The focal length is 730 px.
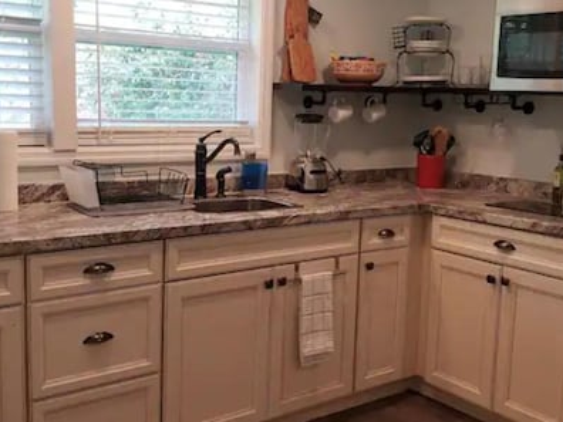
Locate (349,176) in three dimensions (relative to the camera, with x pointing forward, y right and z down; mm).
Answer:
(3646, 338, -171)

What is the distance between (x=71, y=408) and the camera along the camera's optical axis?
2.29 m

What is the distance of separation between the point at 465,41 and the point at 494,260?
50.2 inches

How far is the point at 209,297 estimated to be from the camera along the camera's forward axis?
2.54m

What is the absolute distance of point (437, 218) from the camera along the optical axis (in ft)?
10.1

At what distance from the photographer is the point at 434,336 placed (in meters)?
3.15

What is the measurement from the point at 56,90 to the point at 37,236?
0.80 metres

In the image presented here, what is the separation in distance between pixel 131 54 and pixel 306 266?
1.13 m

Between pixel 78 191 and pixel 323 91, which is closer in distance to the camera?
pixel 78 191

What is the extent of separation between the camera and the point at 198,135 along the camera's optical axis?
3.19 meters

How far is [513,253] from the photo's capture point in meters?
2.79

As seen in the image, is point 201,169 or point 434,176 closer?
point 201,169

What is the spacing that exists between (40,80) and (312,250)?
4.01 feet

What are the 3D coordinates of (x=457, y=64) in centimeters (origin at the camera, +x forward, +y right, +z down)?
(365, 88, -74)

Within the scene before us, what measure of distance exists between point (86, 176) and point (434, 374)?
1.70 meters

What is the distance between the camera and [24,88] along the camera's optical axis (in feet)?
9.01

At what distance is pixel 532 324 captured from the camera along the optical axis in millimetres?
2756

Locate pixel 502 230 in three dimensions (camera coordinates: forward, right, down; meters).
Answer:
(2.82, 0.86, 0.08)

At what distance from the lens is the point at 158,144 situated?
3065mm

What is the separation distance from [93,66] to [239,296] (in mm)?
1100

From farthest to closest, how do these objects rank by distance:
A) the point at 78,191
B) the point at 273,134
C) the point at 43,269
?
the point at 273,134
the point at 78,191
the point at 43,269

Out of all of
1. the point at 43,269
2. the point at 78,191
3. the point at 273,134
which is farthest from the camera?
the point at 273,134

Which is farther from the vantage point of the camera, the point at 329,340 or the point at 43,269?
the point at 329,340
